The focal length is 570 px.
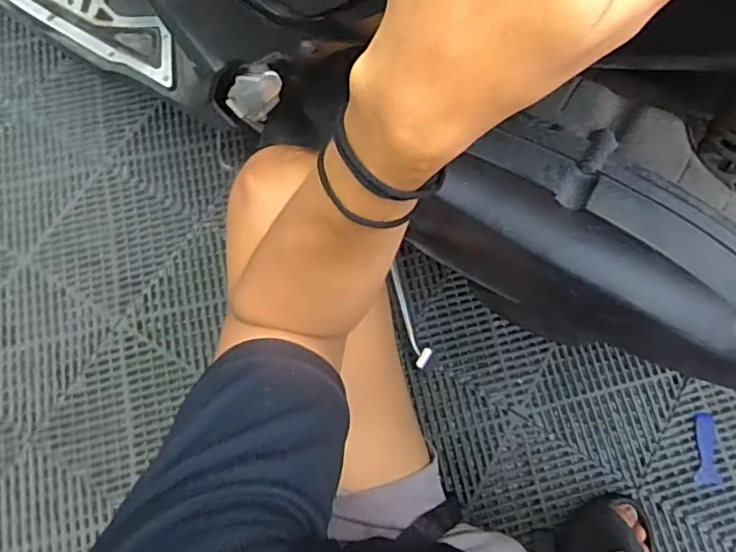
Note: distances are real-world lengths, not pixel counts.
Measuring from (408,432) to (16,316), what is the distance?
72.5cm

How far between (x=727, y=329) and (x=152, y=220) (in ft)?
2.846

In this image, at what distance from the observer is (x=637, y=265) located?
1.208ft

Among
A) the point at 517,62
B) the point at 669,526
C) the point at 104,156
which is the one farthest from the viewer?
the point at 104,156

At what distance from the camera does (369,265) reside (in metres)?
0.303

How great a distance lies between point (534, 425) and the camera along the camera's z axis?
0.859 meters

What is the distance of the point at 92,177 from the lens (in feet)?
3.315

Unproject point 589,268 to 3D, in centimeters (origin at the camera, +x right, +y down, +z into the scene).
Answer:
(15.4, -0.5, 38.4)

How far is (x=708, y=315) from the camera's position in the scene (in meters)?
0.368

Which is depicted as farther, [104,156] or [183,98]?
[104,156]

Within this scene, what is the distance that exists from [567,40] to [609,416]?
0.802 meters

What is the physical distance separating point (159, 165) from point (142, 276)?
0.197 m

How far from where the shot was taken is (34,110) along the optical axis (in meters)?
1.050

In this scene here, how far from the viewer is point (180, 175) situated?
3.291ft

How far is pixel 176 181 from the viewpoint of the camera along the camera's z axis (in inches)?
39.40

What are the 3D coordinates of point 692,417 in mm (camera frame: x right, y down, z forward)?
(494, 213, 841)

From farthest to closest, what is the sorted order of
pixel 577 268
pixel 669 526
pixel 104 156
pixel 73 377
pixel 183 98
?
pixel 104 156, pixel 73 377, pixel 669 526, pixel 183 98, pixel 577 268

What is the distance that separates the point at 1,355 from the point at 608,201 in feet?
3.066

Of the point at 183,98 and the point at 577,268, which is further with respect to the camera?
the point at 183,98

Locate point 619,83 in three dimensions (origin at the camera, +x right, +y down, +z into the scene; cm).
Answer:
(18.8, -14.4, 40.2)

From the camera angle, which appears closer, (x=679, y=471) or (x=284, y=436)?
(x=284, y=436)

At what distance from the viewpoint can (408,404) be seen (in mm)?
545

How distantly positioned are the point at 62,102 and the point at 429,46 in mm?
1054
